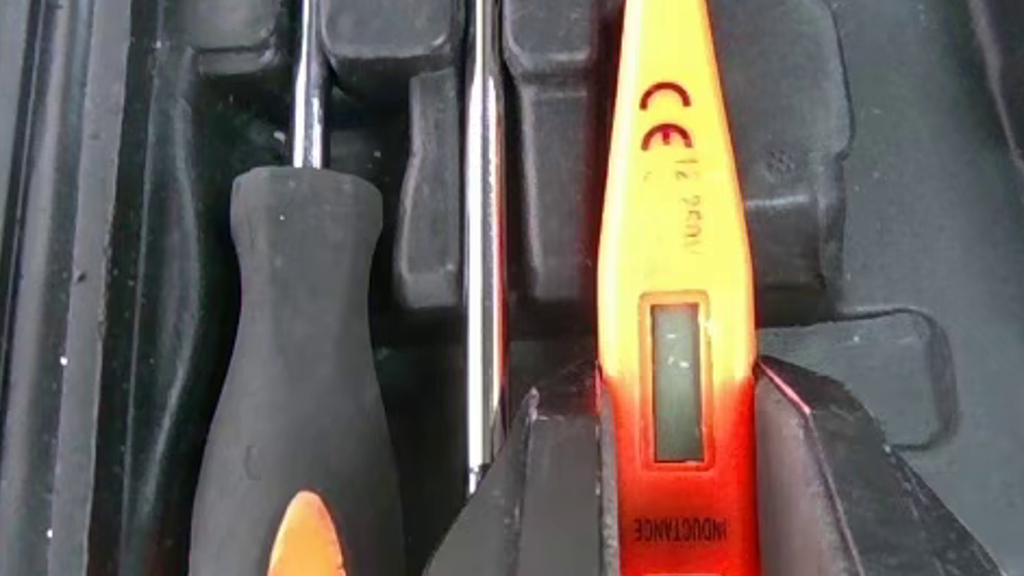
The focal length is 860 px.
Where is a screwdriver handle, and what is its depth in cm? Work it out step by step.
Pixel: (296, 559)
Edges: (193, 513), (397, 521)
Apparent size = sqrt((397 - 193)^2 + (521 - 513)^2) = 204 px
True size ≈ 2.1 cm
Distance from the camera = focal length * true size / apparent size = 860 * 2.1 / 204 = 8.9 cm
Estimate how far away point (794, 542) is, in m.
0.075
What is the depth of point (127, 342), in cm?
9.5
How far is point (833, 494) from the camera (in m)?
0.070
